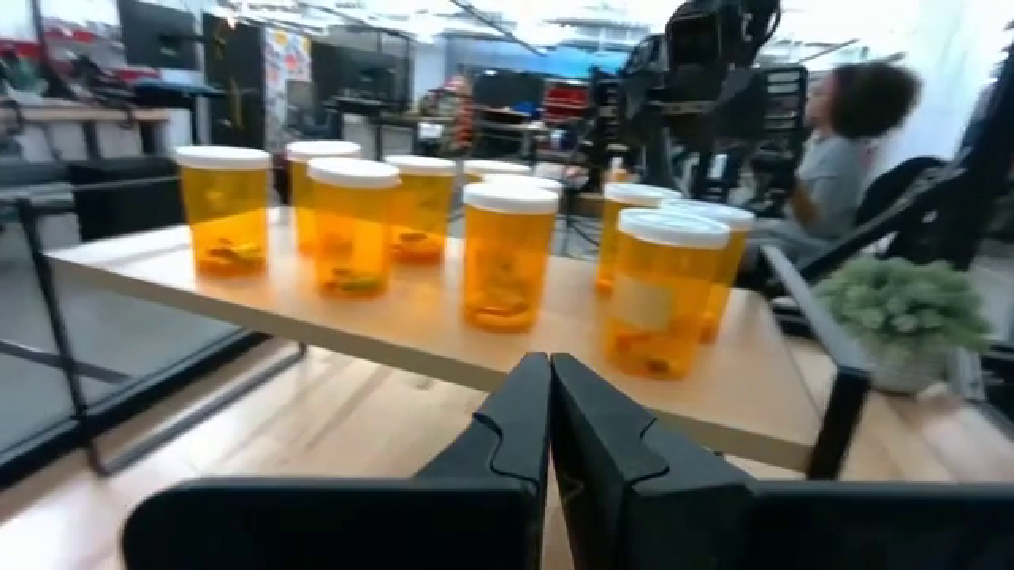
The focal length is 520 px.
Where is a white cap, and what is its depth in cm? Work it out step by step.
Position in the image: (659, 227)
Endpoints: (620, 221), (728, 236)
Size in pixels = sqrt((728 - 620)**2 + (236 - 221)**2) = 109 px
True size ~ 4.2 cm
Distance from the camera = focal length * true size / size in pixels = 520 * 4.2 / 109 = 20.0 cm
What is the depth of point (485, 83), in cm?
396.0
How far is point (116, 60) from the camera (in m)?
3.463
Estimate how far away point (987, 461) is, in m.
0.447
